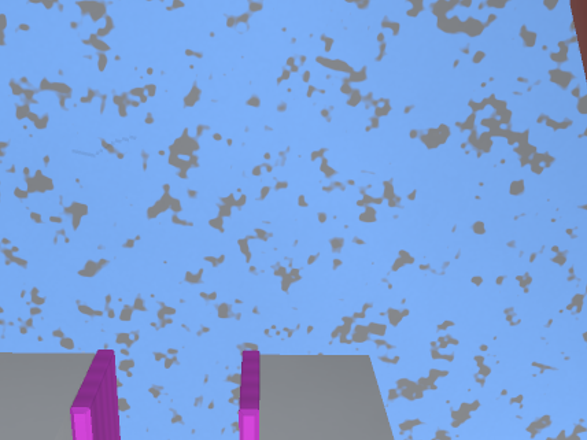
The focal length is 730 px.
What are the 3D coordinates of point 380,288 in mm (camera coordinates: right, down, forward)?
(13, 11, 114)

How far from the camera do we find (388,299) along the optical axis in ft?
0.375

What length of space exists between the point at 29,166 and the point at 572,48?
3.07 inches

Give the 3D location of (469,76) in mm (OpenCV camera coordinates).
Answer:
(24, -20, 105)

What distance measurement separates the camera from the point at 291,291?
11.3cm

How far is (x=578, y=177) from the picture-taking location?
11.0cm

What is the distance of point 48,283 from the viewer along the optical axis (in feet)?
0.361

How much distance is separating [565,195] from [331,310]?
0.126ft

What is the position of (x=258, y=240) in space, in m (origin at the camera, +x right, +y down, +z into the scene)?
(-0.005, 0.003, 0.110)

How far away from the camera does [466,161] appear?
108mm

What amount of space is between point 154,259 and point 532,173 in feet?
0.188

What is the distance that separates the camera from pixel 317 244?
111mm

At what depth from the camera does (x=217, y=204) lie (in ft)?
0.355

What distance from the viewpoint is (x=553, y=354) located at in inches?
4.67

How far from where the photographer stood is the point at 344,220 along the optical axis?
11.0 centimetres
